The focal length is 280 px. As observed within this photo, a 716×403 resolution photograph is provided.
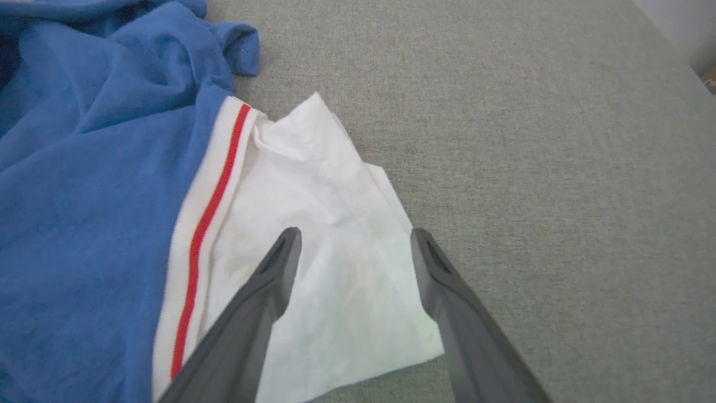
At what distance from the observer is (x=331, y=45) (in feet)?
0.621

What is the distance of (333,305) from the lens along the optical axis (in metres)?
0.125

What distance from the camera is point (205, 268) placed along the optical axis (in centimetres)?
12.6

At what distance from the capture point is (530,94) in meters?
0.181

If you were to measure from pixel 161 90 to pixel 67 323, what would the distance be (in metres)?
0.114

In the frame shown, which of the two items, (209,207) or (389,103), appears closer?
(209,207)

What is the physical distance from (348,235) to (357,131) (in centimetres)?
6.4

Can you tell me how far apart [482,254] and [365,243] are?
6.0 centimetres

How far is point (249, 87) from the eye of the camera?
169mm

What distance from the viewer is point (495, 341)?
0.063 metres

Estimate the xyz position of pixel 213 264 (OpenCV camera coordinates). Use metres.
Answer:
(-0.067, 0.030, 0.129)

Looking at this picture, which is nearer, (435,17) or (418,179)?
(418,179)

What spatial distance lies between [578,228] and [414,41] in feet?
0.524

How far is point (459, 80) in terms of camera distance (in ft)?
0.596

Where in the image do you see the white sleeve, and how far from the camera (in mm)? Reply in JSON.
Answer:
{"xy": [335, 224], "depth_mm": 134}

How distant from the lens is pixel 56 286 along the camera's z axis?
0.113 meters

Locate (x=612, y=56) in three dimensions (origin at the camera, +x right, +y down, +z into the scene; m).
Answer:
(0.206, -0.116, 0.211)

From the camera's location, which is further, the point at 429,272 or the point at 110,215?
the point at 110,215
